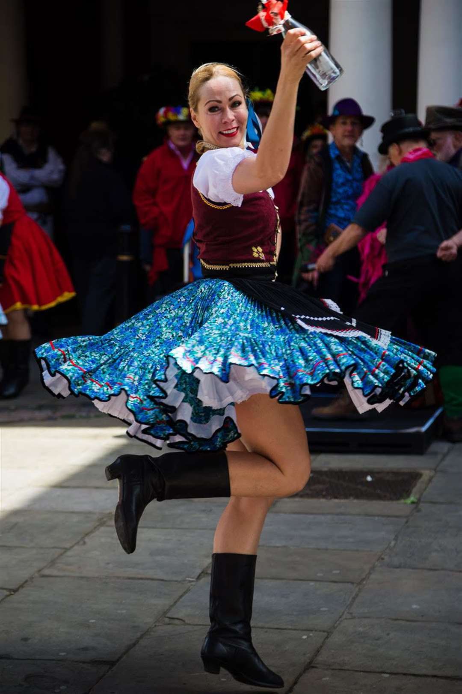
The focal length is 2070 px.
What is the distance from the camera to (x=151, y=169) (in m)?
15.8

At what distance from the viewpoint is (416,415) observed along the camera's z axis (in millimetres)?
12298

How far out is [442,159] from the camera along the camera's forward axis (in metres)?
12.7

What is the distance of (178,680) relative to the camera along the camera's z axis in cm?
604

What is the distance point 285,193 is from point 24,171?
4055mm

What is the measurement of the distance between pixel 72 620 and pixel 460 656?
1.43 m

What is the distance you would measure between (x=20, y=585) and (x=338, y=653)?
1.72 m

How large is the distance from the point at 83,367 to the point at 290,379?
723mm

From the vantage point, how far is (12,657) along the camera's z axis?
6343mm

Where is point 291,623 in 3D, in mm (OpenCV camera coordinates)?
(199, 914, 6847)

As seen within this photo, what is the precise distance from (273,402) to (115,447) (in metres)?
6.29

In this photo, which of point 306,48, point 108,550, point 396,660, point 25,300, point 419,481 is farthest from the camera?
point 25,300

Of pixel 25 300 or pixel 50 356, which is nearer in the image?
pixel 50 356

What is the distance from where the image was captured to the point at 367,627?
6.73 meters

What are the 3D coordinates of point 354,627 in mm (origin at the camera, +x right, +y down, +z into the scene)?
(403, 911, 6731)

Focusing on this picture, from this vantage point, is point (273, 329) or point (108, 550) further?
point (108, 550)

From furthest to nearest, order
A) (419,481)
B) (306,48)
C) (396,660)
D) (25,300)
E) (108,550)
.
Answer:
(25,300) > (419,481) > (108,550) > (396,660) > (306,48)

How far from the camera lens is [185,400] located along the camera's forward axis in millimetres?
5539

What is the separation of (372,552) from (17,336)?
680cm

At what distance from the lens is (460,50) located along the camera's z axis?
15.7 metres

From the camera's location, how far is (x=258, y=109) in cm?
1505

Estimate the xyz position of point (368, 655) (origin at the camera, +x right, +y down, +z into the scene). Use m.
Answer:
(0.42, 0.94, 6.29)

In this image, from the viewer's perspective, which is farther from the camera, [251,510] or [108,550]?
[108,550]
